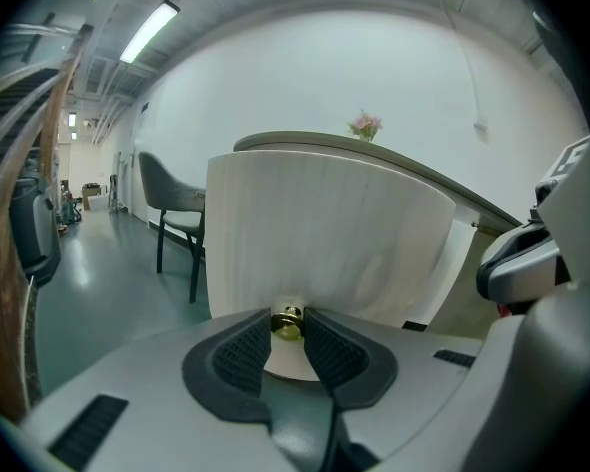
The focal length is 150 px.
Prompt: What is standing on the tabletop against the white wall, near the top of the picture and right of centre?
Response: It is a small bunch of pink flowers with green leaves.

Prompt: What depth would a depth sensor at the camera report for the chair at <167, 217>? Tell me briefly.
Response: Roughly 787 mm.

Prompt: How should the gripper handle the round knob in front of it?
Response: Close both fingers evenly around the knob and pull gently and straight, so that they don't slip off.

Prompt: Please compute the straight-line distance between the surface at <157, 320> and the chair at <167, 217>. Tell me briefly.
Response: Around 623 mm, point to point.

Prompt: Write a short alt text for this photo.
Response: Wide-angle view from a robot gripper facing a pale panel in a white-walled room with a green floor.

